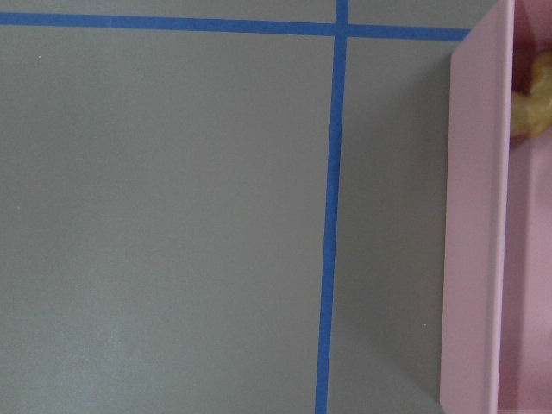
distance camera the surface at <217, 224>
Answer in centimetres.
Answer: 33.4
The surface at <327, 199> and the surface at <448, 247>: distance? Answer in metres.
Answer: 0.104
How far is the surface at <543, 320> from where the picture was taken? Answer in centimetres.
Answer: 33.0
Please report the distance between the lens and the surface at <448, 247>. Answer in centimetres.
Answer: 32.3
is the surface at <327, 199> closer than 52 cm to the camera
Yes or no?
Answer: yes
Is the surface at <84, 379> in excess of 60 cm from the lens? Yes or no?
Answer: no
